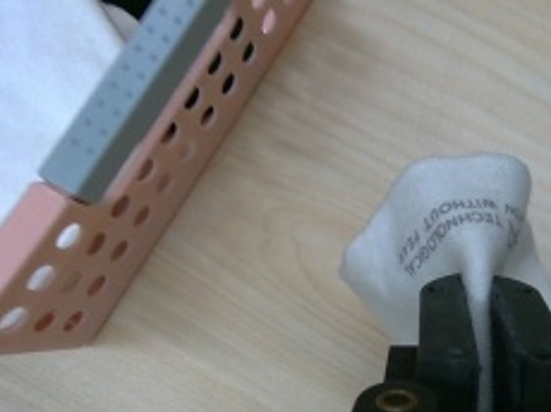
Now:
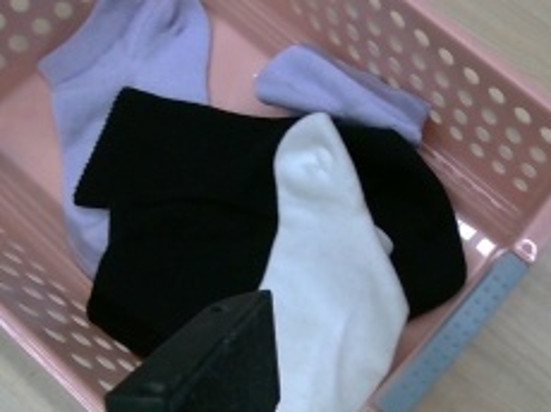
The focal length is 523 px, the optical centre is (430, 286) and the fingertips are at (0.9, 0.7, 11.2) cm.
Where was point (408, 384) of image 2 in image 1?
[80, 137]
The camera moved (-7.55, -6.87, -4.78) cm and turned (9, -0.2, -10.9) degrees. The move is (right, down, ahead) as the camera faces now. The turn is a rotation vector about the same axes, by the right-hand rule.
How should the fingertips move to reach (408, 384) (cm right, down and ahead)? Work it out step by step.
Same point in image 1: (80, 137)
Lens distortion: small
Without the rotation = (80, 137) rotated by (-9, 0.2, 10.9) degrees = (122, 163)
Parallax in x = 122 − 408 = -286 px
Pixels from centre = 122 − 430 = -308 px
Depth = (focal length × move right − pixels from centre × move ahead) / parallax = (523 × (-7.55) − (-308) × (-4.78)) / (-286) = (-3948.65 − 1472.24) / (-286) = -5420.89 / (-286) = 19.0 cm
Right of the camera = (x − centre x) × depth / focal length = (408 − 430) × 19.0 / 523 = -0.8 cm
Down from the camera = (y − centre y) × depth / focal length = (384 − 286) × 19.0 / 523 = 3.6 cm
Offset = (right, down, depth) − fingertips = (-0.8, 3.6, 19.0) − (0.9, 0.7, 11.2) = (-1.7, 2.9, 7.8) cm
If I closed now, would that point be between the fingertips? no
